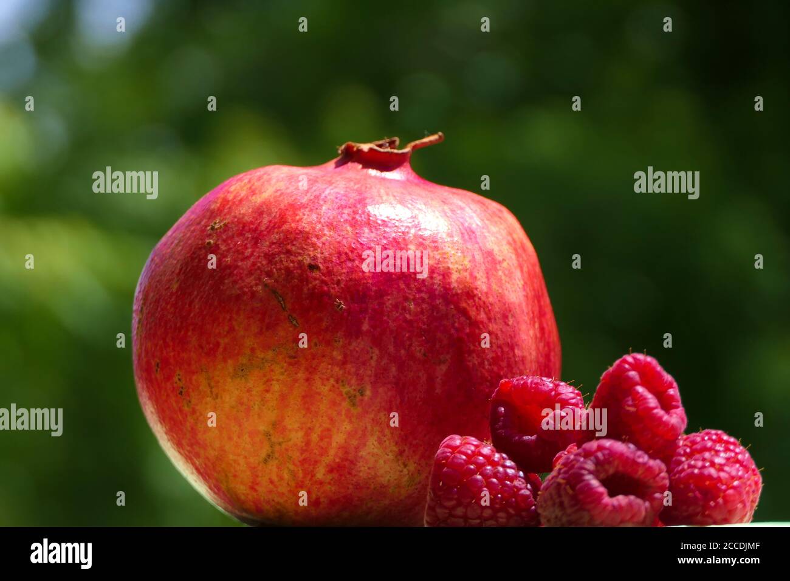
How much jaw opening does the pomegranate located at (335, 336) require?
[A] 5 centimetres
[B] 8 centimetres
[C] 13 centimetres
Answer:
B
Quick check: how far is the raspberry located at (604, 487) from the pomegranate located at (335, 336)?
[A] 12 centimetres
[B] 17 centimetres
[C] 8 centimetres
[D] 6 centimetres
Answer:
D
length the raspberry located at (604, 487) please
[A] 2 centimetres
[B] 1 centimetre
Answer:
A
